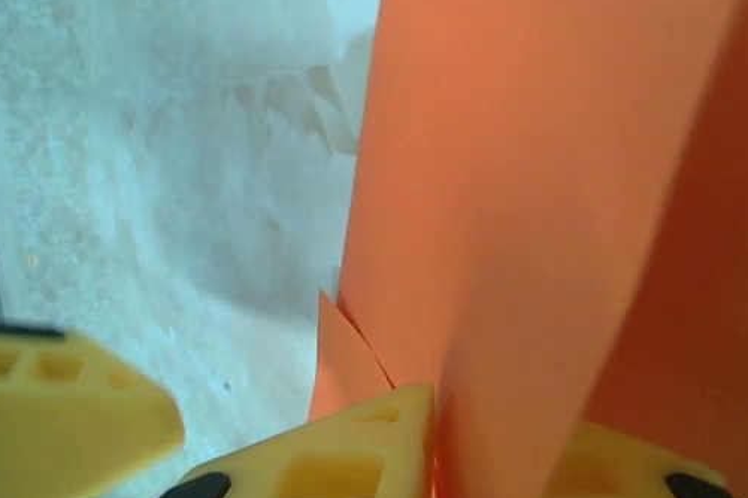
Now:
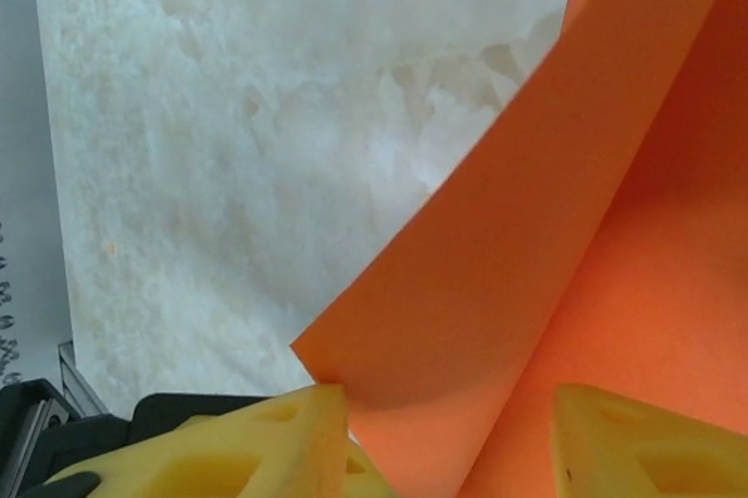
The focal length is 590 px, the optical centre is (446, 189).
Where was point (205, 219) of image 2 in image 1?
[100, 235]
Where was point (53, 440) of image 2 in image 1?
moved
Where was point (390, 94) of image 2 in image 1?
[235, 114]
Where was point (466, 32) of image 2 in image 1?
[292, 51]
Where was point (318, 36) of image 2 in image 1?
[175, 49]
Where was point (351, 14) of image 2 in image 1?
[199, 27]
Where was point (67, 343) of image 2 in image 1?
hidden
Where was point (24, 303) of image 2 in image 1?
out of view
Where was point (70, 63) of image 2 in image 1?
out of view
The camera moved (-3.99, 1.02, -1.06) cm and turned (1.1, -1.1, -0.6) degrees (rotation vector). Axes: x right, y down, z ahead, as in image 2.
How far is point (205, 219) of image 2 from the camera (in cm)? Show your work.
Match in image 1: (100, 235)
Lens distortion: small
With the camera's turn undone = (100, 235) rotated by (-1.1, 1.1, 0.6) degrees = (114, 242)
Shift in x = 114 - 205 = -91 px
Pixels from centre = 114 - 446 = -332 px
Depth = (focal length * move right - pixels from centre * move ahead) / shift = (590 * (-3.99) - (-332) * (-1.06)) / (-91) = (-2354.1 - 351.92) / (-91) = -2706.02 / (-91) = 29.7 cm
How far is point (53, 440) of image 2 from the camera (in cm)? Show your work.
Match in image 1: it moved, so can't triangulate
Estimated depth ≈ 14.6 cm
